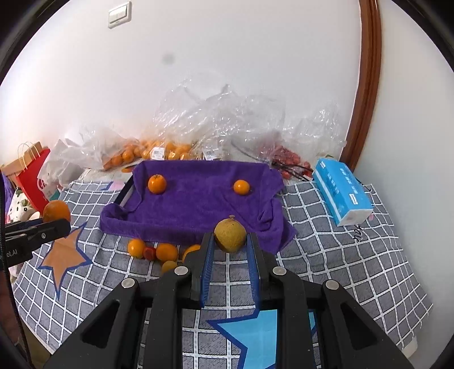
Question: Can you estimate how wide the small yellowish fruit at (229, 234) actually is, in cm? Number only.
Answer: 2.2

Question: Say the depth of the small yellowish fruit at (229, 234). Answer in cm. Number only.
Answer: 11.3

